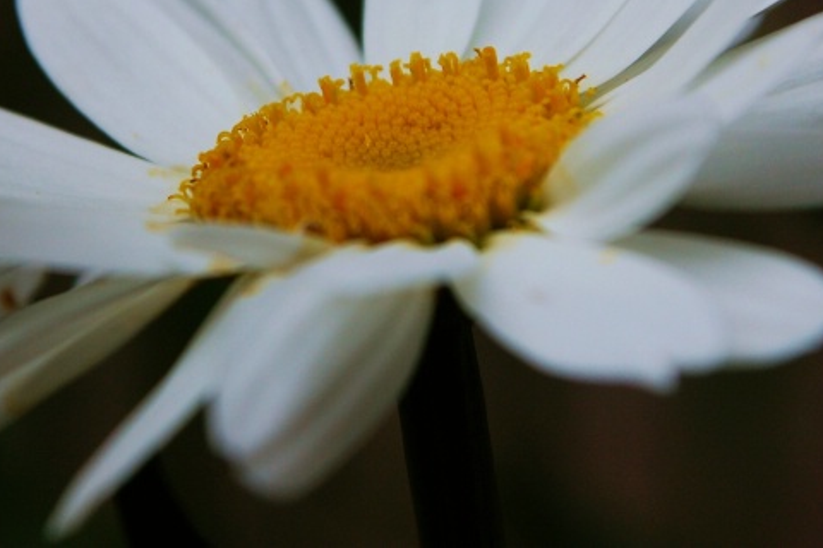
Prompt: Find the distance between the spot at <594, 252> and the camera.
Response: approx. 9.9 cm

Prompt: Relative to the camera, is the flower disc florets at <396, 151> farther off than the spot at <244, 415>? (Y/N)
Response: Y

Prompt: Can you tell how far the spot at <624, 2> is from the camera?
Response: approx. 11.9 cm

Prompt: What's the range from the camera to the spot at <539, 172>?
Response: approx. 10.9 cm

